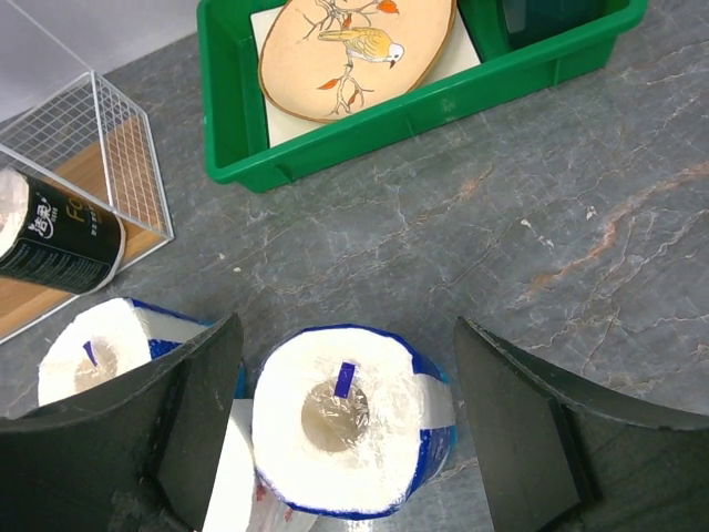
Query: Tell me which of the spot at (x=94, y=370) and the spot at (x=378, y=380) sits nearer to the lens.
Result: The spot at (x=378, y=380).
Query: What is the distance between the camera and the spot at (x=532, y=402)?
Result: 8.6 centimetres.
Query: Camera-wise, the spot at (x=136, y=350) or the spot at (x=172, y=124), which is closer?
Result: The spot at (x=136, y=350).
